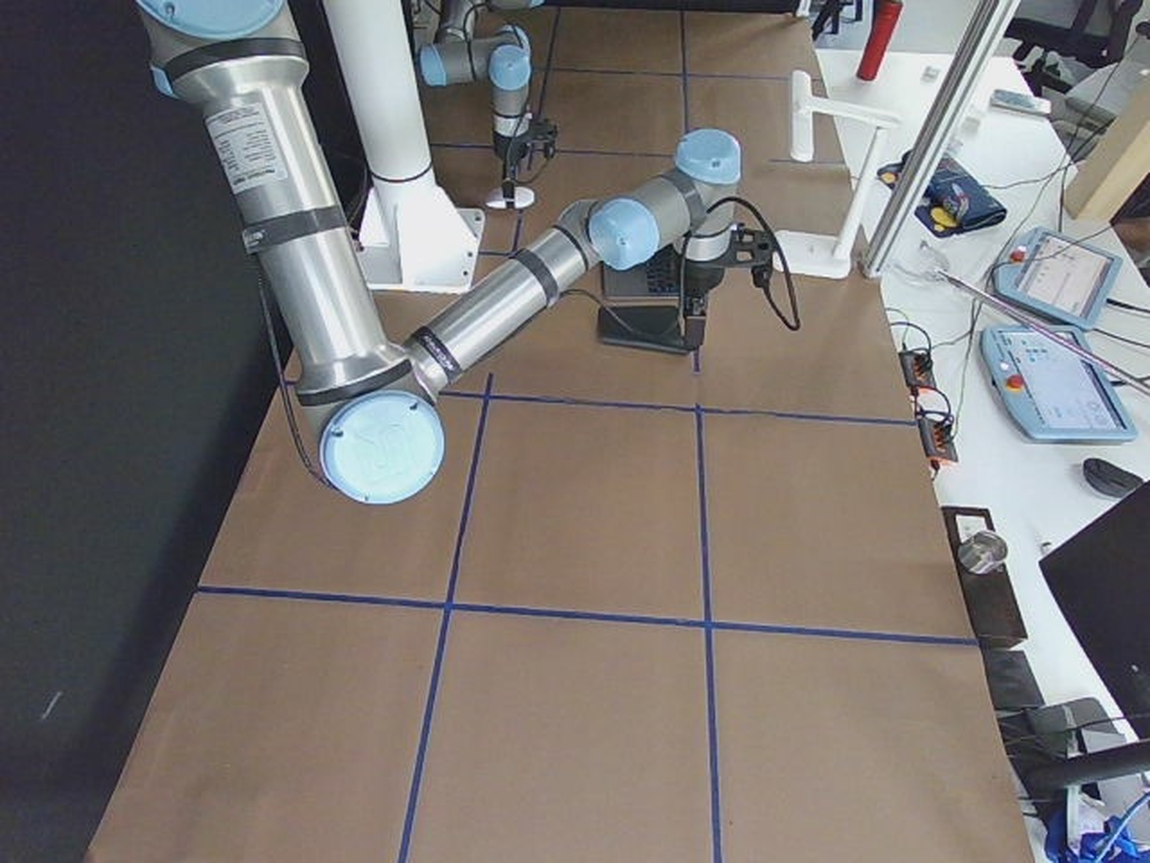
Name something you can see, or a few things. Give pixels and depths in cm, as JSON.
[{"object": "red cylinder bottle", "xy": [883, 29], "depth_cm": 200.9}, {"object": "blue space pattern pouch", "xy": [953, 202], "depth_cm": 171.5}, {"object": "metal reacher grabber stick", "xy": [929, 263], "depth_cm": 161.8}, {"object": "aluminium frame post", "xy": [983, 29], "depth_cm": 102.1}, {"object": "small metal cup", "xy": [983, 551], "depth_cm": 108.2}, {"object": "black mouse on desk", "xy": [1109, 479], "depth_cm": 124.9}]
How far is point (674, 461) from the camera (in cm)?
117.6
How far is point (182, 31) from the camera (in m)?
0.52
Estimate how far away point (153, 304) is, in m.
1.01
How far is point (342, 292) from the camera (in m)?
0.62
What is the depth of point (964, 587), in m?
1.05
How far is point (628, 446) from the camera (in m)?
1.19
